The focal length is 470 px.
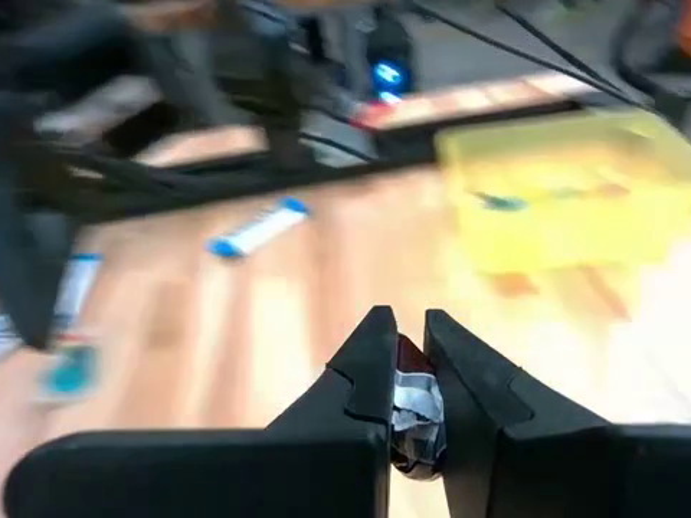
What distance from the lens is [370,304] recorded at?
1.191 ft

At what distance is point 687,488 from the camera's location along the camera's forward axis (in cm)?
3.5

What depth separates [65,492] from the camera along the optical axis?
0.118ft

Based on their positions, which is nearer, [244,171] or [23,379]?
[23,379]

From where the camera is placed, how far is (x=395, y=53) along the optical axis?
1.996 meters

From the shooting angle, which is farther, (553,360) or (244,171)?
(244,171)

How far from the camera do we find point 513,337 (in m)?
0.317

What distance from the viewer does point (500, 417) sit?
0.061 metres

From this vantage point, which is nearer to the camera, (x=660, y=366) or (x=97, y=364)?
(x=660, y=366)

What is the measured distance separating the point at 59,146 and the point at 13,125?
17 mm

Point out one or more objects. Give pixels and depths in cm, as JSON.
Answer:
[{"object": "small dark-and-silver wrapped candy", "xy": [412, 406], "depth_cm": 8.9}]

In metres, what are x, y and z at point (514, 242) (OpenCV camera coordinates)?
(0.126, -0.012, 0.341)

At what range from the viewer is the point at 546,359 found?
299 mm

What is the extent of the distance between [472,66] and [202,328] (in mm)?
2722

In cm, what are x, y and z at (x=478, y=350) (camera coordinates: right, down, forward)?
(2.4, 1.6, 8.2)

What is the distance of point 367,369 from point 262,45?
0.382 m

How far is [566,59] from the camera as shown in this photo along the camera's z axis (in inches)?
105.45

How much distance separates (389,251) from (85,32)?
27.8 cm
